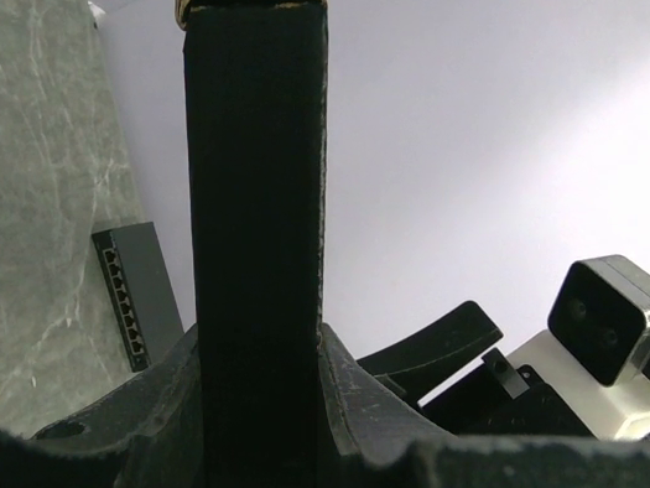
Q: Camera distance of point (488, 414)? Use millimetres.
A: Depth: 238 millimetres.
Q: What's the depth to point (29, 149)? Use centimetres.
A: That's 49.3 centimetres.
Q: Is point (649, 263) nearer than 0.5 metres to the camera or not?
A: Nope.
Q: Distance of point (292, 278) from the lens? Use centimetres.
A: I'd estimate 10.0 centimetres.
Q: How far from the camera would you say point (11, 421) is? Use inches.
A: About 15.4 inches.
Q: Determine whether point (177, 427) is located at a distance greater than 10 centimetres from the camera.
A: Nope.
